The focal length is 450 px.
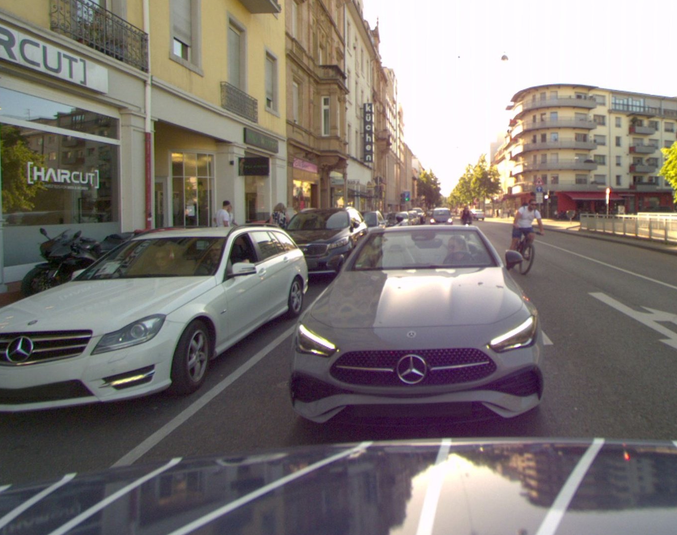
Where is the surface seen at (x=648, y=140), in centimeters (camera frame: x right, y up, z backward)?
(4530, 1827, -5622)

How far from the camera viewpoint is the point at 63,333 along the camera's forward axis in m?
4.21

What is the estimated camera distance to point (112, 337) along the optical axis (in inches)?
162

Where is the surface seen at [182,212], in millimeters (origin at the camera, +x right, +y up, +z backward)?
(-4392, 1708, -14847)

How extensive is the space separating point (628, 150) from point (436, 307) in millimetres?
68266

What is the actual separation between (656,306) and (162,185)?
13491mm

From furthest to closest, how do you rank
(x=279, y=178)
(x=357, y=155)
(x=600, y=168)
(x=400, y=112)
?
(x=400, y=112) > (x=600, y=168) > (x=357, y=155) > (x=279, y=178)

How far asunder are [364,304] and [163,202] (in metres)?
12.5

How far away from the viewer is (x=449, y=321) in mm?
3147

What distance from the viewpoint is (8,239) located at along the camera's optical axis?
8590mm

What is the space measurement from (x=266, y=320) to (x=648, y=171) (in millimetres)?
69920

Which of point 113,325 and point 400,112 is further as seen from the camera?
point 400,112

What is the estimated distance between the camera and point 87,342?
4.06 meters

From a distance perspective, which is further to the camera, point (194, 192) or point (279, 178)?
point (279, 178)

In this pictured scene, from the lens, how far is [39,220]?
43.4 feet

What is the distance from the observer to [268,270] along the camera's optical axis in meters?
6.31

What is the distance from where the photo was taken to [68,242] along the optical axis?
9.75 meters

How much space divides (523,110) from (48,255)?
198 feet

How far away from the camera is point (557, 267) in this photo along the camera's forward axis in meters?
11.3

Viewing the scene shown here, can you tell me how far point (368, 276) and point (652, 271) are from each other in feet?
29.3

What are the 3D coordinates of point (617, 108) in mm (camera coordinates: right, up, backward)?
(39044, 22033, -54370)

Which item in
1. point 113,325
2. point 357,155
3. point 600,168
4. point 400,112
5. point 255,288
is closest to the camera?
point 113,325

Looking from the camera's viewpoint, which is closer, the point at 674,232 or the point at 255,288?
the point at 255,288
